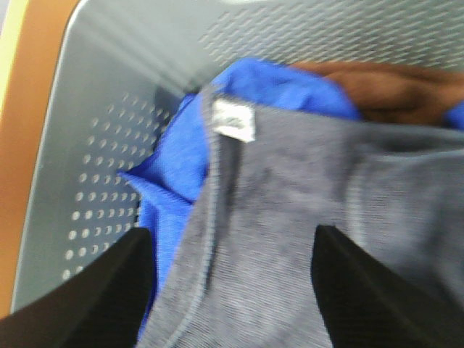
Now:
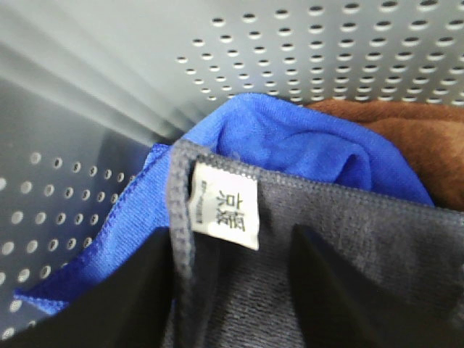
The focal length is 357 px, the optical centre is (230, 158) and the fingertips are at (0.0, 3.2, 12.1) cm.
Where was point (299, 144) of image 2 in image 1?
[279, 90]
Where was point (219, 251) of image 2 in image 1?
[232, 145]
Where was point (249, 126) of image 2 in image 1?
[248, 79]
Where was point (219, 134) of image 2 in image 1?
[228, 84]
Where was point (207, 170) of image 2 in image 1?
[222, 103]
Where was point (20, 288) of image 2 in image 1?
[120, 170]
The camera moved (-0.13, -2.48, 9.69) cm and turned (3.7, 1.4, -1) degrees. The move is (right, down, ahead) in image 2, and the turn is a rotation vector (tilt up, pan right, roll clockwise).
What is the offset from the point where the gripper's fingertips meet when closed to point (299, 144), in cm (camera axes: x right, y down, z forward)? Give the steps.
Match in image 1: (279, 90)
Lens distortion: small
Without the rotation = (279, 90) rotated by (-3.7, -1.4, 1) degrees = (271, 115)
Disparity in y = 115 - 144 = -29 px
Pixels from centre = 115 - 158 = -43 px
Depth = (focal length * move down - pixels from centre * move ahead) / disparity = (357 * (-2.48) - (-43) * 9.69) / (-29) = (-885.36 - (-416.67)) / (-29) = -468.69 / (-29) = 16.2 cm
Right of the camera = (x - centre x) * depth / focal length = (299 - 230) * 16.2 / 357 = 3.1 cm
Down from the camera = (y - centre y) * depth / focal length = (144 - 158) * 16.2 / 357 = -0.6 cm
Offset = (right, down, depth) - fingertips = (3.1, -0.6, 16.2) - (0.0, 3.2, 12.1) = (3.1, -3.8, 4.1) cm
Would closing now pinch that exact spot? no
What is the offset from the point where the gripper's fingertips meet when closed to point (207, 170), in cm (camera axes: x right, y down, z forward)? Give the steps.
Match in image 1: (222, 103)
Lens distortion: small
Without the rotation = (222, 103) rotated by (-3.7, -1.4, 1) degrees = (214, 126)
Disparity in y = 126 - 170 = -44 px
Pixels from centre = 126 - 158 = -32 px
Depth = (focal length * move down - pixels from centre * move ahead) / disparity = (357 * (-2.48) - (-32) * 9.69) / (-44) = (-885.36 - (-310.08)) / (-44) = -575.28 / (-44) = 13.1 cm
Right of the camera = (x - centre x) * depth / focal length = (207 - 230) * 13.1 / 357 = -0.8 cm
Down from the camera = (y - centre y) * depth / focal length = (170 - 158) * 13.1 / 357 = 0.4 cm
Offset = (right, down, depth) - fingertips = (-0.8, 0.4, 13.1) - (0.0, 3.2, 12.1) = (-0.8, -2.8, 1.0) cm
Would closing now pinch that exact spot? no
